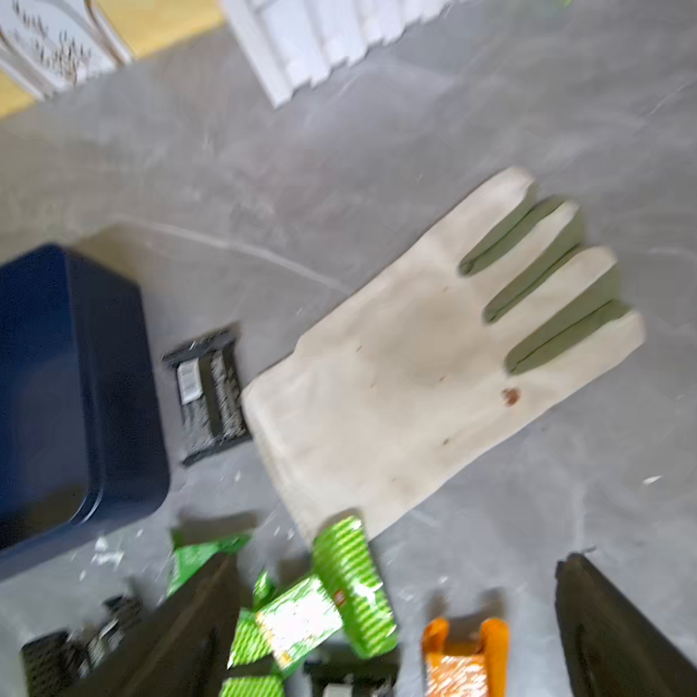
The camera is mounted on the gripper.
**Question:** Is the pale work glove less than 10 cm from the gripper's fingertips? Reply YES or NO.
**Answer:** NO

